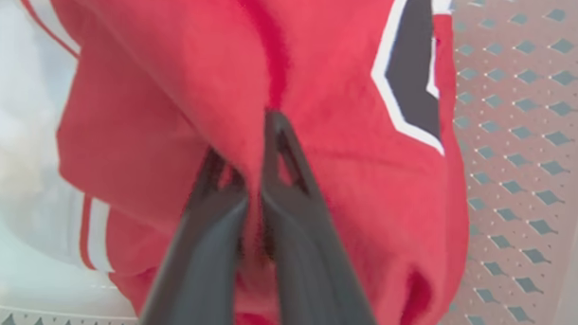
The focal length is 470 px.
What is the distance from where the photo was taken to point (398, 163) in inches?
4.43

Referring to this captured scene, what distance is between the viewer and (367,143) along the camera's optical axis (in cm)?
11.1

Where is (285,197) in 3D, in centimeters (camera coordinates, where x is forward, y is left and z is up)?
(7.9, 0.1, -0.6)

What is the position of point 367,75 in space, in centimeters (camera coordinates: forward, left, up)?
(10.9, -1.9, 2.1)

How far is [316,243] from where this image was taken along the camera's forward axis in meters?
0.071

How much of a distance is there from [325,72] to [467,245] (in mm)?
152

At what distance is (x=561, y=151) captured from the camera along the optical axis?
195 mm

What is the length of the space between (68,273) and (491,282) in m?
0.194

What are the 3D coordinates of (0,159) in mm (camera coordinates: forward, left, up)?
(199, 128, 1)

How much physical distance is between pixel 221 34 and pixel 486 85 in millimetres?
167

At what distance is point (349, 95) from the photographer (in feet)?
0.356

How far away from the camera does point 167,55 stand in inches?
3.46

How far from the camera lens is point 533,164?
20.5cm

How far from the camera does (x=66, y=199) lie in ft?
0.677

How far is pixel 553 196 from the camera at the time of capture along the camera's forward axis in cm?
19.8
